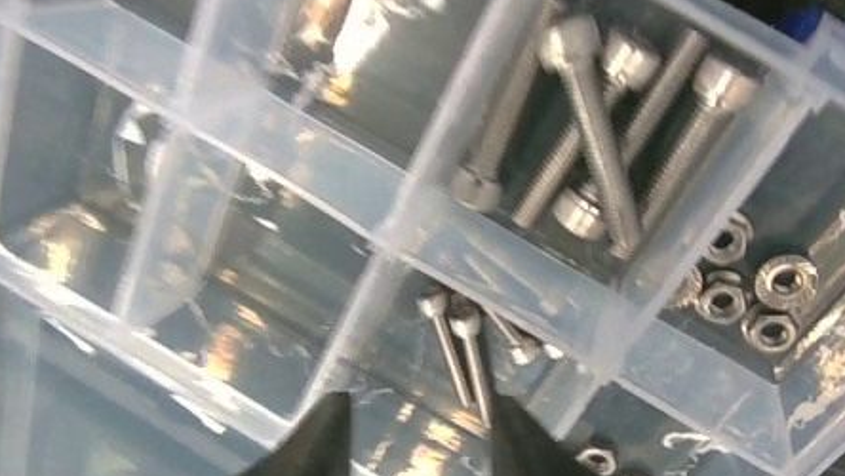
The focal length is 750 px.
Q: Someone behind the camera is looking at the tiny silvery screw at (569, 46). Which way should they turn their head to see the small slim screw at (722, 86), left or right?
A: right
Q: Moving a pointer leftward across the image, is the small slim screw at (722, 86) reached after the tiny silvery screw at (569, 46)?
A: no
